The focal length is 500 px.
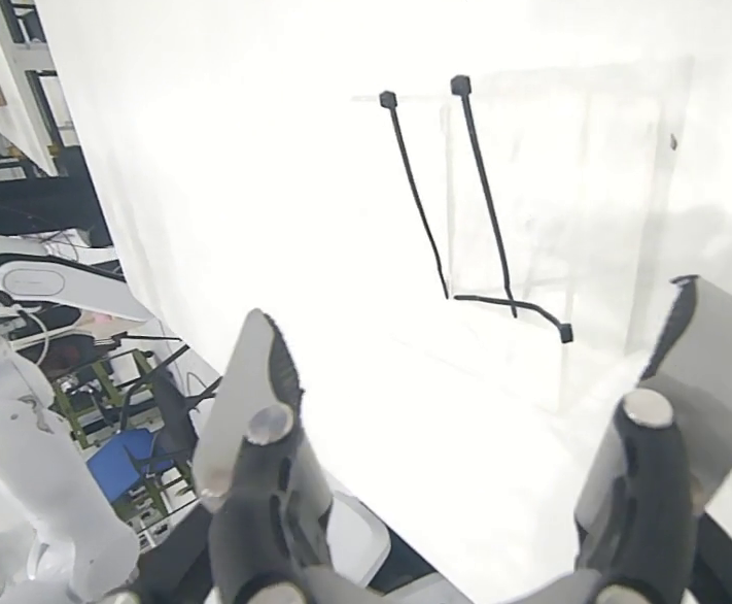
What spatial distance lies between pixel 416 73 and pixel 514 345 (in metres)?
0.120

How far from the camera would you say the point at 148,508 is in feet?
16.560

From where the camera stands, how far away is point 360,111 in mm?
227

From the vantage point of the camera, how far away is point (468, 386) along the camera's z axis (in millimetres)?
223

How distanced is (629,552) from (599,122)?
4.84 inches

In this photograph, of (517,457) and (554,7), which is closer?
(554,7)

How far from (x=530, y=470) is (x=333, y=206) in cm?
17.7

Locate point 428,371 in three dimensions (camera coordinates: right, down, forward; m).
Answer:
(0.039, 0.037, 0.248)

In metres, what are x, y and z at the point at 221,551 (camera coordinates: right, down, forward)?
(-0.019, 0.036, 0.072)

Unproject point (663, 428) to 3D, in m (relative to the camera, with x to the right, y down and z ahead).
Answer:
(0.047, 0.020, 0.064)

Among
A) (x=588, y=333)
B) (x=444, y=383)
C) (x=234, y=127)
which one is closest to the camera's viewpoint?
(x=588, y=333)

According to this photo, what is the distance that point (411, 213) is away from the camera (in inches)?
8.63

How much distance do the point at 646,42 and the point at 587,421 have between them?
13.1 cm

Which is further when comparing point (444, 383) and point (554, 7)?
point (444, 383)

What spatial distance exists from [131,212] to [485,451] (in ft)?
1.887

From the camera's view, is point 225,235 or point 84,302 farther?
point 84,302

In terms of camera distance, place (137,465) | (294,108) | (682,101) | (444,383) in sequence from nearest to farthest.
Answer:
(682,101) → (444,383) → (294,108) → (137,465)

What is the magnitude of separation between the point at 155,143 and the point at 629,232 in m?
0.464

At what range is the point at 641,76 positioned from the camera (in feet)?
0.383

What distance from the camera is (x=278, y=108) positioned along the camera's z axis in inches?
11.41

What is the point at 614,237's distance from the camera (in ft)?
0.453

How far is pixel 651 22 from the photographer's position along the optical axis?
111 millimetres

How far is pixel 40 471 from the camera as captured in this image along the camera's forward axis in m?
0.682
